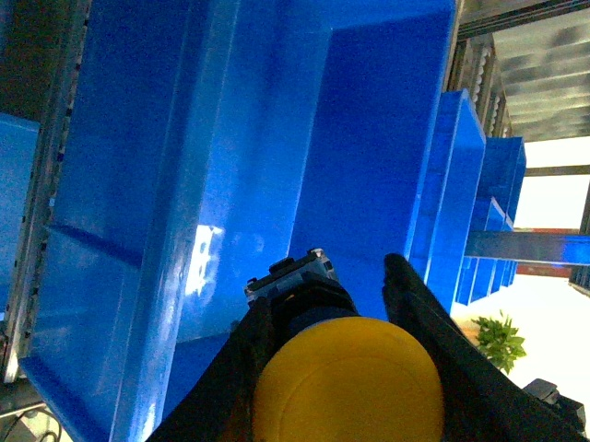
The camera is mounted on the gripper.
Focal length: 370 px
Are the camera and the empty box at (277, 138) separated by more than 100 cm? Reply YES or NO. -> NO
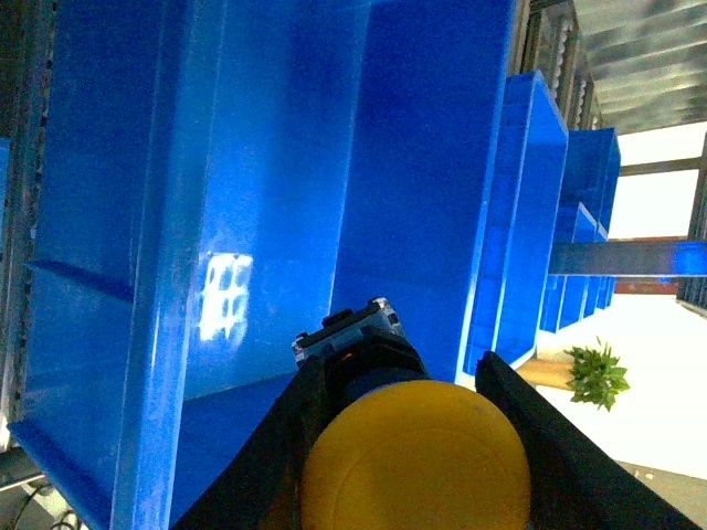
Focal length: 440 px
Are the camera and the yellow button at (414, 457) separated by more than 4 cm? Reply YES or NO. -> YES
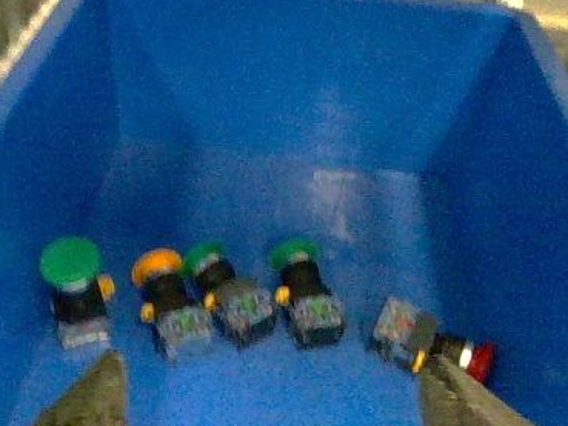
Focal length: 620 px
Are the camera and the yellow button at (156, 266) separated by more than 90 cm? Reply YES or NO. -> NO
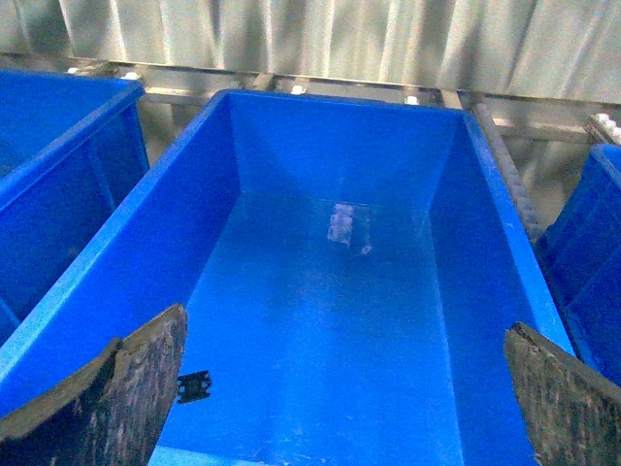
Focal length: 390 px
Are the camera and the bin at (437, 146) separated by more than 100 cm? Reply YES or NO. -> NO
